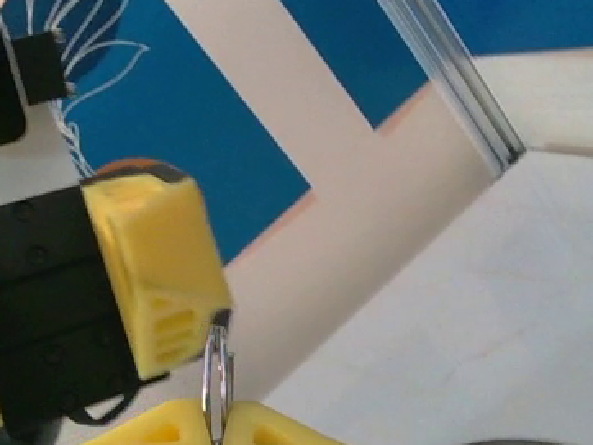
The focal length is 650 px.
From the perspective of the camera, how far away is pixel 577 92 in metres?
0.714

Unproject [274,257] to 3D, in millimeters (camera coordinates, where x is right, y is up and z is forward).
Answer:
(-29, -43, 801)

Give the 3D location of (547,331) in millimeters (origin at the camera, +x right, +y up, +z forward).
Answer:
(216, -94, 592)

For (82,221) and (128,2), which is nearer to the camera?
(82,221)

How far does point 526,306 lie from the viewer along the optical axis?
2.068ft

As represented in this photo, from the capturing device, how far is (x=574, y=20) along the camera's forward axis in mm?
642

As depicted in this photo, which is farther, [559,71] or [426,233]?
[426,233]

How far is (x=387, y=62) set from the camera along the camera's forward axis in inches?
31.99

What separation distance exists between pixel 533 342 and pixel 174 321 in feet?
1.686

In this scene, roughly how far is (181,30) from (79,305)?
1.888 ft

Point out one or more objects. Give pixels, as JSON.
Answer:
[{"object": "silvery metal ring", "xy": [217, 382]}]

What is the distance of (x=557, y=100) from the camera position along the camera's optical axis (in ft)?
2.458

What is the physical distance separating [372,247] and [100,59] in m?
0.412

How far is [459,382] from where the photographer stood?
0.607m

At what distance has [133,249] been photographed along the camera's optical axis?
4.98 inches

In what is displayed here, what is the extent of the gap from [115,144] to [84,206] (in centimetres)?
53.4

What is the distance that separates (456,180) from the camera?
88.3cm

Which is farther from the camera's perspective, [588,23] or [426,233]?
[426,233]
